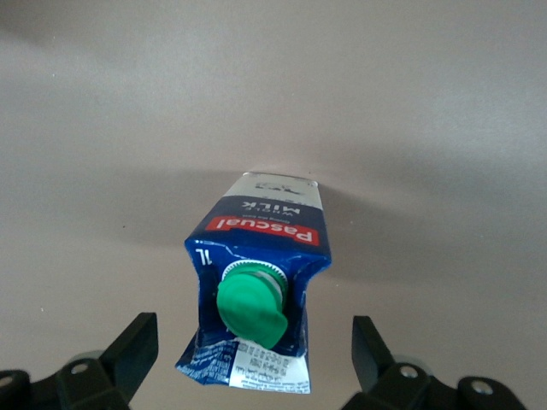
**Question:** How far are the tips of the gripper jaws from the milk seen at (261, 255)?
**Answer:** 4.3 cm

